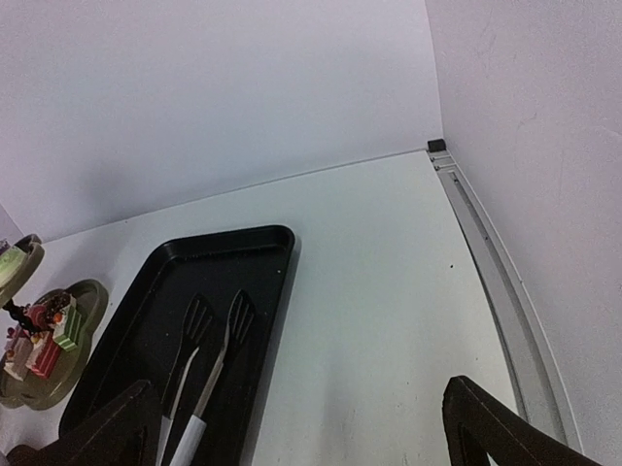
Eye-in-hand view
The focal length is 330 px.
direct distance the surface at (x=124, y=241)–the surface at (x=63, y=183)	26.8 cm
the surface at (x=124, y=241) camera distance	59.9 cm
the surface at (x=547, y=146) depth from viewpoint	21.0 cm
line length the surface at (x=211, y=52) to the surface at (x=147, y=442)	54.2 cm
